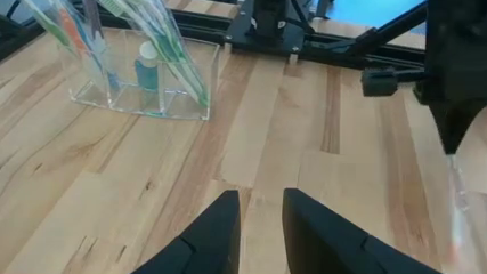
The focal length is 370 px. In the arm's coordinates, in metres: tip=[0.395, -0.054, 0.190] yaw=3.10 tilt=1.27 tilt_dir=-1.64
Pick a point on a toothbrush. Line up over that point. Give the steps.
Toothbrush: at (456, 223)
Going straight down, the gripper lands: below the image
Offset right in the image ≈ 0.228 m
Offset up in the image ≈ 0.161 m
Image right, in the arm's axes = (cos(yaw), sin(yaw)) = (cos(3.10), sin(3.10)) = (-0.999, 0.042)
Image up, in the arm's axes = (-sin(yaw), cos(yaw)) = (-0.042, -0.999)
Move = offset right × image right + offset up × image up = 0.228 × (-0.999, 0.042) + 0.161 × (-0.042, -0.999) = (-0.235, -0.151) m
Goal = tip + move = (0.395, -0.054) + (-0.235, -0.151) = (0.160, -0.205) m
Distance to move = √((-0.235)² + (-0.151)²) = 0.279 m
Already lined up (within 0.02 m)? 0.279 ≥ 0.02, so no
